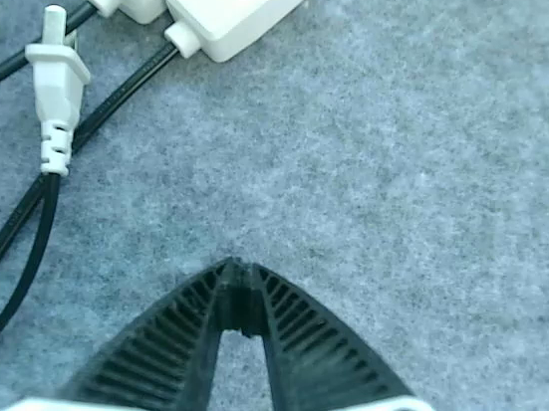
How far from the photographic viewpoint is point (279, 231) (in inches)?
5.82

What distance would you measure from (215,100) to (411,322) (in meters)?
0.098

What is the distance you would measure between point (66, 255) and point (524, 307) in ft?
0.484

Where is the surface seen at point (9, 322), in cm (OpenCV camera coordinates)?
(-8.3, 3.7, 14.2)

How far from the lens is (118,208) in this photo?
148 mm

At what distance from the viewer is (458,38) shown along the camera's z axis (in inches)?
6.30

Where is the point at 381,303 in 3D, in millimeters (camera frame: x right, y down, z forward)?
(34, 31, 145)

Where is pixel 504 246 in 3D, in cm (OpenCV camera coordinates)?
(7.5, 1.3, 14.8)

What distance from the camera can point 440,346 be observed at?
0.469 ft

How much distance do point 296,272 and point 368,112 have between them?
0.060 m

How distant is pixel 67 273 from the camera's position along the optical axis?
5.66 inches

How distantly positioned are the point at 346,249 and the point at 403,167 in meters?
0.034

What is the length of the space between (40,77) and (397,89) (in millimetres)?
115

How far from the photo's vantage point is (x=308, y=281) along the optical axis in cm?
14.5

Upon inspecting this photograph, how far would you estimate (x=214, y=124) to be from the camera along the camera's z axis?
154mm

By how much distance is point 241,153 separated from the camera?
152 mm

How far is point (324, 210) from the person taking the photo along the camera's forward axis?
0.149 meters

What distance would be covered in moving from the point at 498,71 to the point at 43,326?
0.174 metres
